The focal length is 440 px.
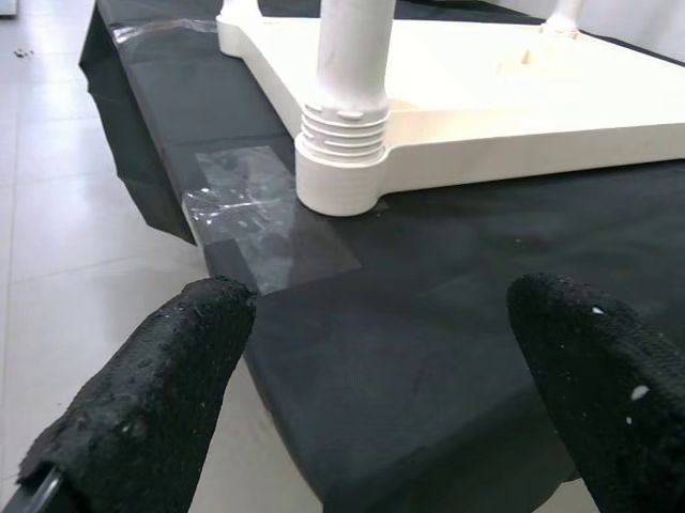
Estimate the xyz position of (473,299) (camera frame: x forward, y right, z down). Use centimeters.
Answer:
(22.1, 6.5, 2.3)

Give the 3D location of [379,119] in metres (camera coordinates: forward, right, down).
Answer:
(0.233, 0.018, -0.073)

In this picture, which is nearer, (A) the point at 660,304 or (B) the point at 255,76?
(A) the point at 660,304

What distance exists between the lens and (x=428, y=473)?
161 millimetres

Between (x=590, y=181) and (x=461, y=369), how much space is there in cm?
23.5

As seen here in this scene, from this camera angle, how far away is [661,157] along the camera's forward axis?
362 millimetres

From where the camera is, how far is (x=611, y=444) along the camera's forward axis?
0.219ft

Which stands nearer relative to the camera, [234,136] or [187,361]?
[187,361]

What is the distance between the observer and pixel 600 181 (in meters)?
0.341

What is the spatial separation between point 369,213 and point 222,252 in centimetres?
9.4

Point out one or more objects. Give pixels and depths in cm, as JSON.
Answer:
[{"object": "ribbed corner socket", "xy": [339, 160], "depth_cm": 23.8}]

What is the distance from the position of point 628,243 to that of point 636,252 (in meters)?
0.010

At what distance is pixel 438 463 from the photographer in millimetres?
161

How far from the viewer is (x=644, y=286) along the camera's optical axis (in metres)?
0.242

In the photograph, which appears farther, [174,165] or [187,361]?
[174,165]

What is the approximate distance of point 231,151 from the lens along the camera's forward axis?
0.322 meters

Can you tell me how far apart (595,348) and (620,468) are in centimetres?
1.8

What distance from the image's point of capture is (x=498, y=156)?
295 millimetres
